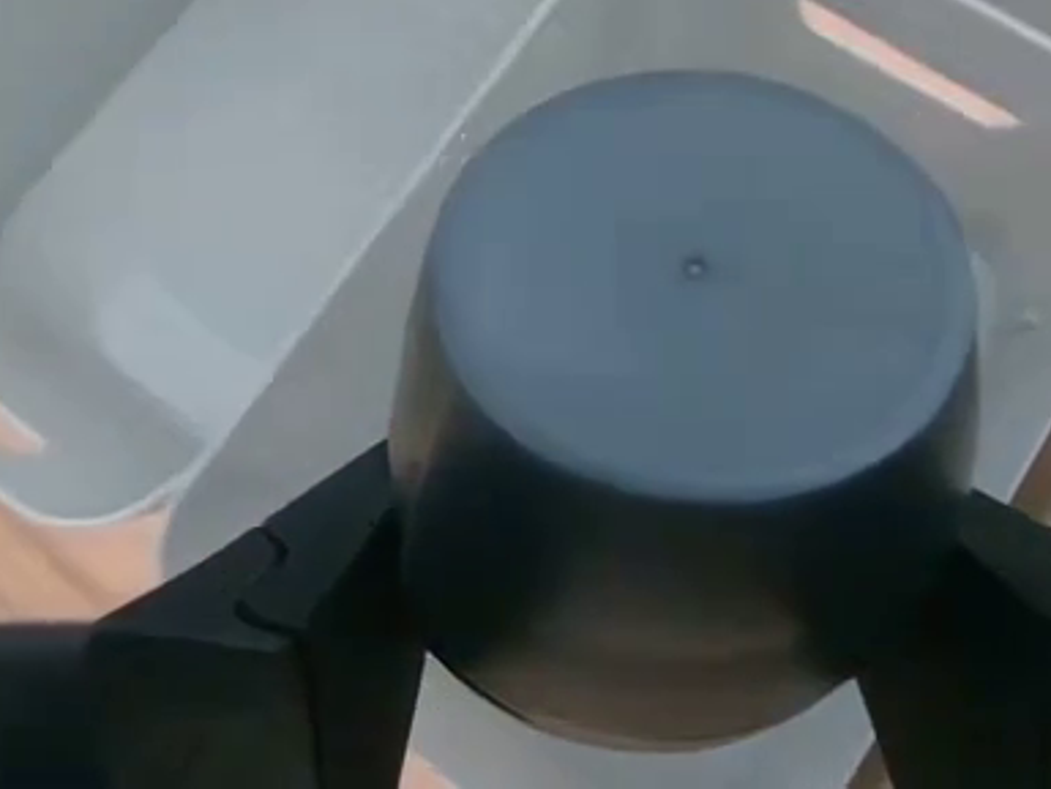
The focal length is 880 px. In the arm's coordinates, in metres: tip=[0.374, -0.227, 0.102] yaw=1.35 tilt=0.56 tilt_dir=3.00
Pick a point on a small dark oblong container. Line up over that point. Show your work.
Small dark oblong container: pixel (694, 353)
Spot straight below the gripper: (648, 440)
Error right in the picture: about 0.001 m
Error up in the picture: about 0.005 m
Picture right, in the arm's axes = (cos(yaw), sin(yaw)) = (cos(1.35), sin(1.35)) = (0.219, 0.976)
Picture up, in the arm's axes = (-sin(yaw), cos(yaw)) = (-0.976, 0.219)
Move = error right * picture right + error up * picture up = 0.001 * (0.219, 0.976) + 0.005 * (-0.976, 0.219) = (-0.005, 0.002) m
Goal = tip + move = (0.374, -0.227) + (-0.005, 0.002) = (0.369, -0.225) m
Length of the move = sqrt((-0.005)^2 + 0.002^2) = 0.005 m
Already lined up (within 0.02 m)? 0.005 < 0.02, so yes
